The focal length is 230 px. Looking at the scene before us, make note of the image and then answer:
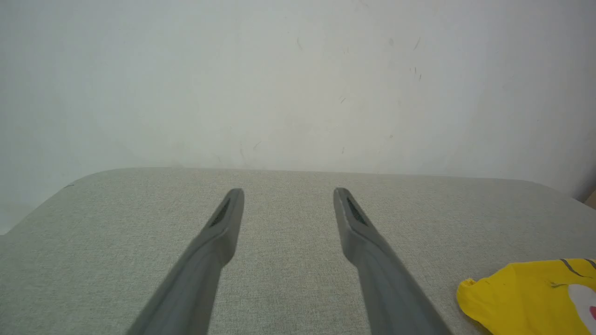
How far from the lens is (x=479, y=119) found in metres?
0.612

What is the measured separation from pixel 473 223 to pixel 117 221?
486 mm

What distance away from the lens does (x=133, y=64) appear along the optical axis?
1.487 ft

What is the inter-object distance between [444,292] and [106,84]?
663mm

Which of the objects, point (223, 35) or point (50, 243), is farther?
point (223, 35)

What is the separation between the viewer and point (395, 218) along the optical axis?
0.321 metres

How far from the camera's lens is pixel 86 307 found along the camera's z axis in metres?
0.185

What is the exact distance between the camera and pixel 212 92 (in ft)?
1.640

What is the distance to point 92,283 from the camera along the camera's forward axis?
0.204 m

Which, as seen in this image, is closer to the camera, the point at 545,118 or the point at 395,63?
the point at 395,63

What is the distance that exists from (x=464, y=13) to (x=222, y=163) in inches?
25.78

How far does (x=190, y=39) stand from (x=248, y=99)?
6.27 inches

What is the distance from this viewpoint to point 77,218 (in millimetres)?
283

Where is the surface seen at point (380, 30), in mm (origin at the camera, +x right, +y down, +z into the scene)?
(180, -281, 476)

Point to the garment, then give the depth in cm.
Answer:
(526, 293), 21.2 cm

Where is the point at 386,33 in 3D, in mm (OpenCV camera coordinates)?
(195, -277, 480)

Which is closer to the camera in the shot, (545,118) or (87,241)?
(87,241)

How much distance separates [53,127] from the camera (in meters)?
0.489
